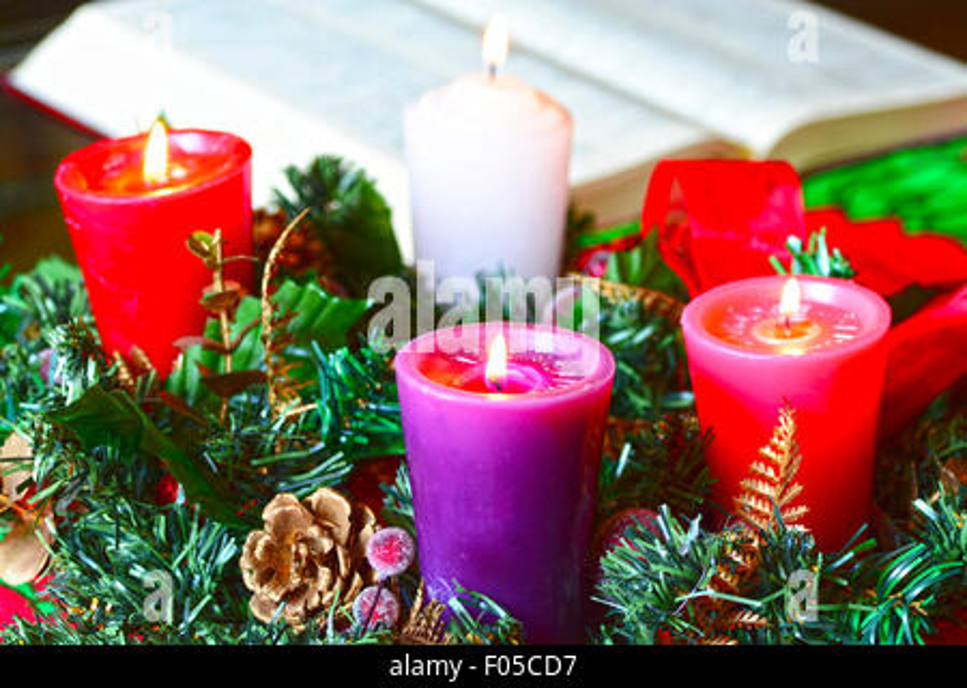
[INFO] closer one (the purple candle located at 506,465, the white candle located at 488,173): purple candle
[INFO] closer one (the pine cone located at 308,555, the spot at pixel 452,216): pine cone located at 308,555
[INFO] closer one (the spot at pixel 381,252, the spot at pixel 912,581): spot at pixel 912,581
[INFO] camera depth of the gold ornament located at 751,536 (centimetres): 41
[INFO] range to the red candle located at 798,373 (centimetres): 41
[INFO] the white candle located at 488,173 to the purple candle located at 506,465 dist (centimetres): 16
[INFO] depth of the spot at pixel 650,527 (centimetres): 43
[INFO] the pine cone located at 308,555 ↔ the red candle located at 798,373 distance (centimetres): 12
